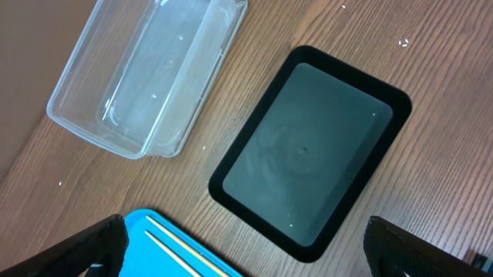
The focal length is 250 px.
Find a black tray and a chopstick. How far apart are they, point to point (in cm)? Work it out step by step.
Black tray: at (331, 124), depth ≈ 38.4 cm
Chopstick: at (165, 230), depth ≈ 41.0 cm
Offset in the image plane ≈ 31.6 cm
Depth offset = 41.0 − 38.4 = 2.6 cm
Distance = √(offset in the image plane² + depth offset²) = √(31.6² + 2.6²) = 31.7 cm
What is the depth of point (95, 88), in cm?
44.0
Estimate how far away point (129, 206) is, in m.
0.437
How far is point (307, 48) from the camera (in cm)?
37.6
